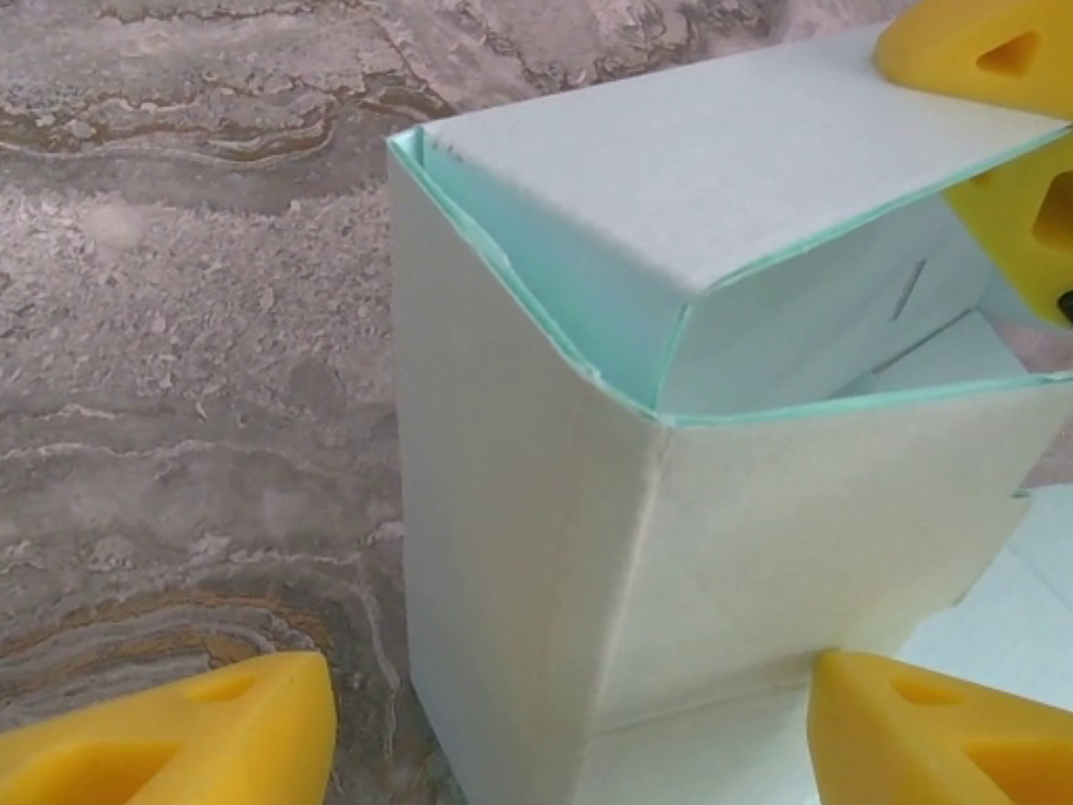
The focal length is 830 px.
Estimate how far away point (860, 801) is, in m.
0.079
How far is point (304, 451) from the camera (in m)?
0.162
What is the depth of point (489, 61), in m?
0.259
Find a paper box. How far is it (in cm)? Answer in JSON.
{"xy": [724, 430], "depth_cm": 6.2}
